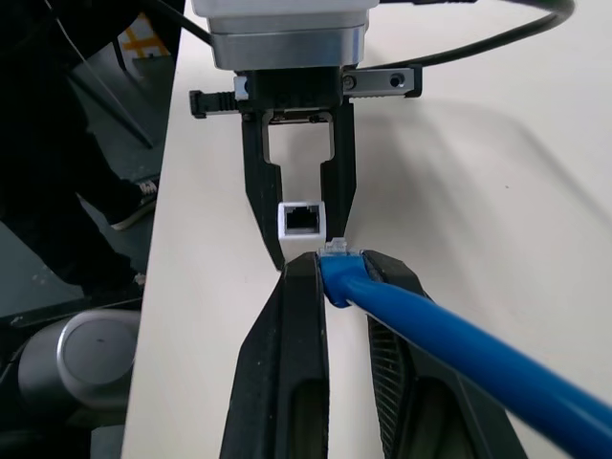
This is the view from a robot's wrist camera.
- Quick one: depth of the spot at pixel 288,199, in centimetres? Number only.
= 20.9
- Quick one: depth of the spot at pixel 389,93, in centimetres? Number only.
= 16.4
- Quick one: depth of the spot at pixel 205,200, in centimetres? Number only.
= 22.2
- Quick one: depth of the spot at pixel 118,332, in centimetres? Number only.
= 32.8
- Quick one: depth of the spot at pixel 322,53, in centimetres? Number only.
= 12.5
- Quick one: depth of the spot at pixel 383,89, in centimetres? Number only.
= 16.0
